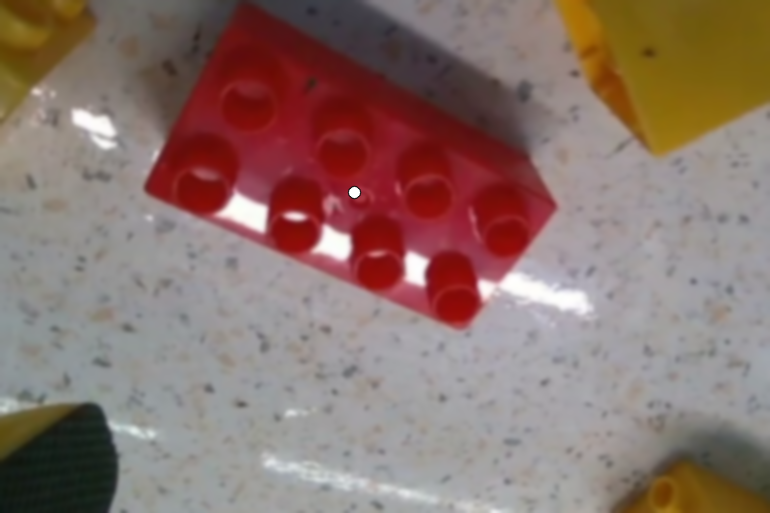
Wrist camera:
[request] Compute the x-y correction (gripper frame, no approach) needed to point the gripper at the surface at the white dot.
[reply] Left 1.7 cm; up 1.6 cm.
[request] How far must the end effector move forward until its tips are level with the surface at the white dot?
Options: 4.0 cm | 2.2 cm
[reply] 4.0 cm
